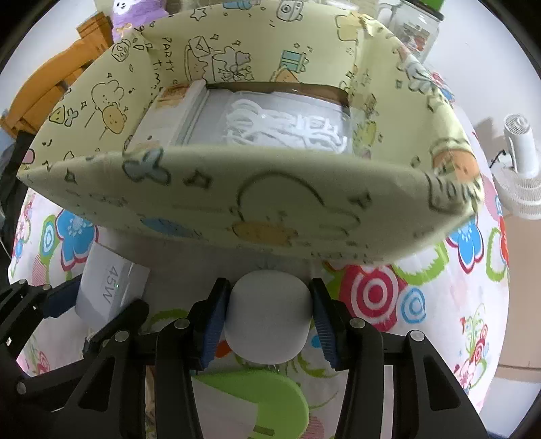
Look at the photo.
please estimate depth for the surface at (189, 345)
Give it in cm. A rough figure will do.
Answer: 7
please estimate depth for the surface at (305, 313)
Give it in cm. A rough figure will do.
Answer: 10
please estimate depth for the surface at (185, 73)
Give it in cm. A rough figure will do.
Answer: 13
please estimate depth for the surface at (334, 293)
Give it in cm. A rough figure will do.
Answer: 12
please estimate depth for the surface at (339, 333)
Give it in cm. A rough figure will do.
Answer: 7
please estimate depth for the surface at (337, 77)
Give it in cm. A rough figure will do.
Answer: 13
